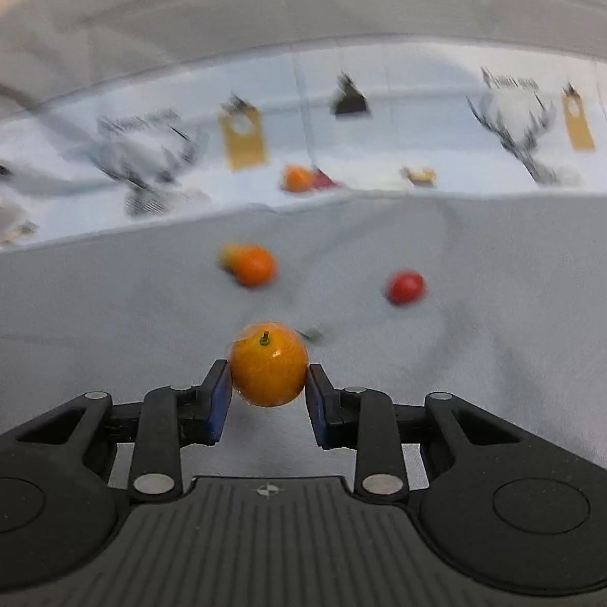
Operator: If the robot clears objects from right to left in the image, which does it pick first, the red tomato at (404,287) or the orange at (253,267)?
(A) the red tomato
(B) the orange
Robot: (A) the red tomato
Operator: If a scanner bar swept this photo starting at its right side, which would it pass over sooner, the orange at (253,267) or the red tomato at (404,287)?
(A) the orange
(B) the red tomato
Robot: (B) the red tomato
